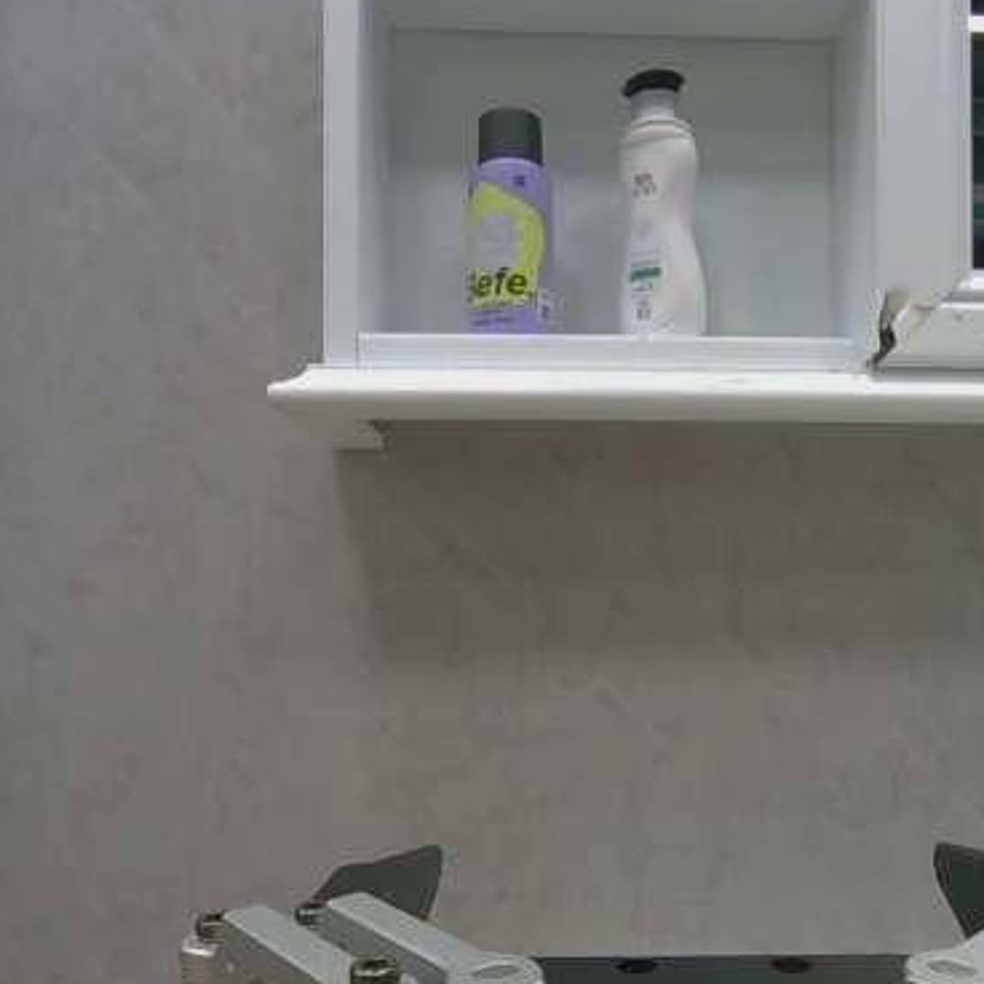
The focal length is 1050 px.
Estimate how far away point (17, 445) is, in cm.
61.6
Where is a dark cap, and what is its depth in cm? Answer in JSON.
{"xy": [509, 129], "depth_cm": 53.8}
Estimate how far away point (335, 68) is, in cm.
52.1
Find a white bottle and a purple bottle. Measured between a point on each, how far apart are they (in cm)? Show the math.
White bottle: pixel (664, 295), depth ≈ 54.8 cm
Purple bottle: pixel (509, 209), depth ≈ 53.6 cm
Gap in the image plane ≈ 9.0 cm
Depth gap = 54.8 - 53.6 = 1.2 cm
Total distance = √(gap in the image plane² + depth gap²) = √(9.0² + 1.2²) = 9.1 cm
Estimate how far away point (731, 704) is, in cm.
63.2
